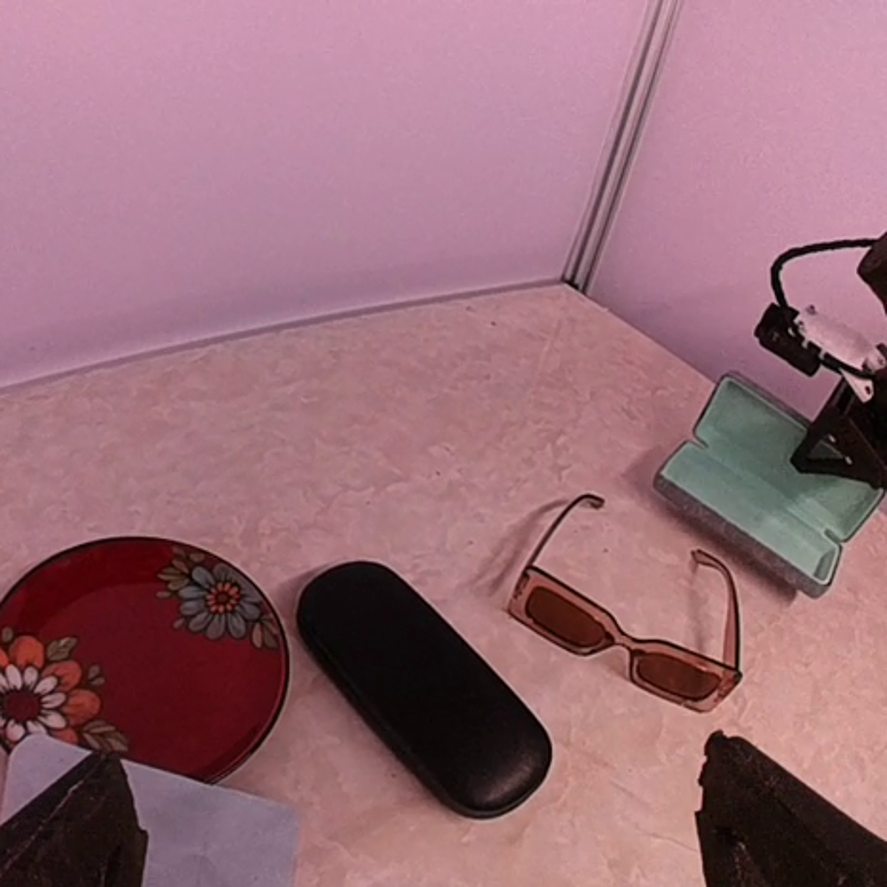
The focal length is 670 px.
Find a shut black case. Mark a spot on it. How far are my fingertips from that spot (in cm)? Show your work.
Where the fingertips would meet: at (417, 790), depth: about 9.4 cm
Shut black case: at (421, 686), depth: about 31.4 cm
Forward = object depth - fingertip depth = 31.4 - 9.4 = 22.0 cm
Right of the fingertips: about 0.5 cm
Down from the fingertips: about 6.0 cm
Distance = sqrt(forward^2 + right^2 + down^2) = sqrt(22.0^2 + 0.5^2 + 6.0^2) = 22.8 cm
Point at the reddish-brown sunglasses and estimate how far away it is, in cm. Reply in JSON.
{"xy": [676, 672], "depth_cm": 35.9}
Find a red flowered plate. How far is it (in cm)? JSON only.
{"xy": [132, 651], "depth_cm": 31.8}
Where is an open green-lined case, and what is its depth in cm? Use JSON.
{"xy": [760, 476], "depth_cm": 49.2}
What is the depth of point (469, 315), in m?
0.710
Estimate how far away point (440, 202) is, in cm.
68.0
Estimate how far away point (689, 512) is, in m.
0.481
